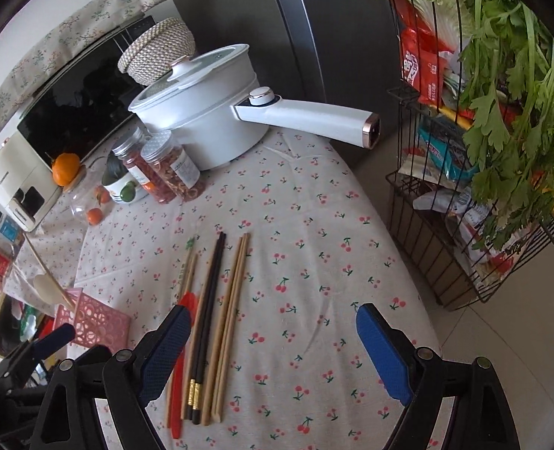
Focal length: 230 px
Query: How far apart are the surface at (x=348, y=355) and the surface at (x=311, y=216) in real space, point to point? No need to be exact.
Result: roughly 17 cm
Query: Of the surface at (x=208, y=182) and the surface at (x=311, y=216), which is a longer way from the camera?
Result: the surface at (x=208, y=182)
Query: Depth comparison between the surface at (x=285, y=144) and the surface at (x=388, y=246): which is farther?
Result: the surface at (x=285, y=144)
